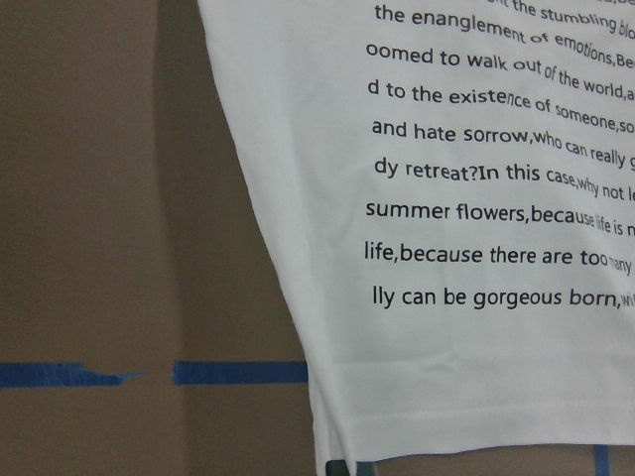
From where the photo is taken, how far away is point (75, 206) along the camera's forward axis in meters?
0.20

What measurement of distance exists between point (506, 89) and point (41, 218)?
23.8 centimetres

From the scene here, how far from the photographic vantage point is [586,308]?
0.799ft

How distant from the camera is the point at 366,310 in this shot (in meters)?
0.22

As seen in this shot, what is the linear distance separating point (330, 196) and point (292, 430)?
0.362 ft

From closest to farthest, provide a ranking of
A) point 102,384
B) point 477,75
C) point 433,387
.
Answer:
point 102,384 → point 433,387 → point 477,75

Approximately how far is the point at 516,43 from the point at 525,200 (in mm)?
90

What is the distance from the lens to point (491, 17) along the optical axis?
0.830 feet

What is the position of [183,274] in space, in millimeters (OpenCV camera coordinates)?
(-61, 15, 209)

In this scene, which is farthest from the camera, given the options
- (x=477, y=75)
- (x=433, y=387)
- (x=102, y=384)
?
(x=477, y=75)

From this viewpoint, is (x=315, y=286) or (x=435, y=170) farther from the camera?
(x=435, y=170)

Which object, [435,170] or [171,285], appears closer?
[171,285]

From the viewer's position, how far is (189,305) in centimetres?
20.8

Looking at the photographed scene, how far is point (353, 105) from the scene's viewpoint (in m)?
0.23

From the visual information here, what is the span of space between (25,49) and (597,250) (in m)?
0.30

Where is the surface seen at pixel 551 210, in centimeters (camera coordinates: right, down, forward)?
(12.2, -1.6, 24.1)

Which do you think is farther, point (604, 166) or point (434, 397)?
point (604, 166)

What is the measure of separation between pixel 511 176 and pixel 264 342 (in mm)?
151

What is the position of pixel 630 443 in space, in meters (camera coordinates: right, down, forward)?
(0.172, 0.112, 0.252)

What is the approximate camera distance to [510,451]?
235mm

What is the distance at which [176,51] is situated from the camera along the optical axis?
0.726 ft

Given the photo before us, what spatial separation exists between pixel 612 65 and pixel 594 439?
215 mm

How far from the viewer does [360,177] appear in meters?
0.22
